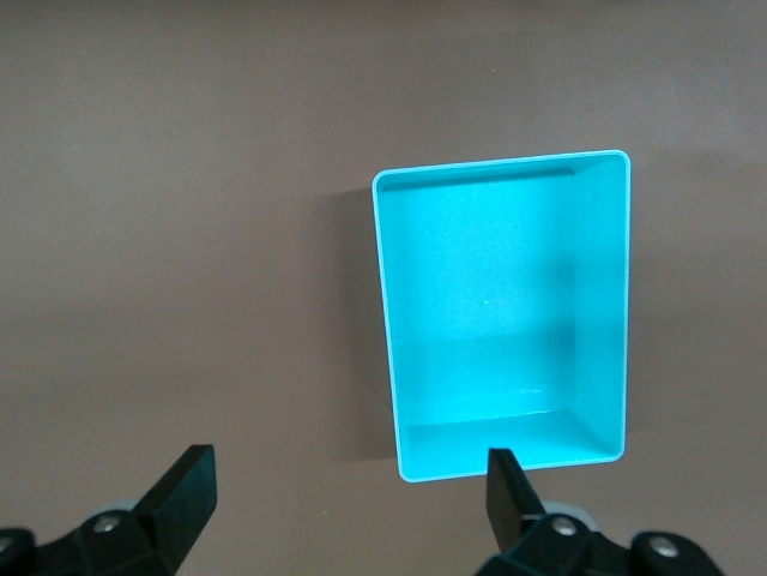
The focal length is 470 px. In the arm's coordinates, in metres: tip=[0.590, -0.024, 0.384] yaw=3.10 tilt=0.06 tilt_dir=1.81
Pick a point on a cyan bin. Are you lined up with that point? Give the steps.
Cyan bin: pixel (387, 312)
Where the gripper would land: (367, 283)
Gap right in the image ≈ 0.020 m
Gap up in the image ≈ -0.018 m
Image right, in the arm's axes = (cos(yaw), sin(yaw)) = (cos(3.10), sin(3.10)) = (-0.999, 0.042)
Image up, in the arm's axes = (-sin(yaw), cos(yaw)) = (-0.042, -0.999)
Move = gap right * image right + gap up * image up = 0.020 * (-0.999, 0.042) + (-0.018) * (-0.042, -0.999) = (-0.019, 0.019) m
Goal = tip + move = (0.590, -0.024) + (-0.019, 0.019) = (0.571, -0.005) m
Length of the move = sqrt((-0.019)^2 + 0.019^2) = 0.027 m
Lined up (within 0.02 m)? 0.027 >= 0.02, so no
